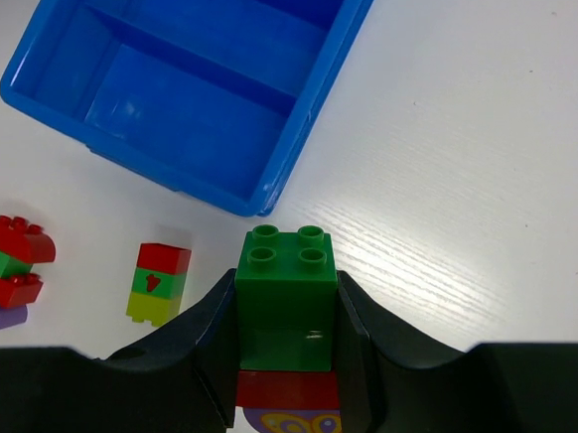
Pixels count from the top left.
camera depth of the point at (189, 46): 34.0 centimetres
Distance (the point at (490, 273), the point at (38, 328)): 38.5 centimetres
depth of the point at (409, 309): 31.8 centimetres
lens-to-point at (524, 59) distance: 32.6 centimetres
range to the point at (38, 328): 33.6 centimetres
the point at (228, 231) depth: 33.1 centimetres
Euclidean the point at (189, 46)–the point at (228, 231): 16.5 centimetres
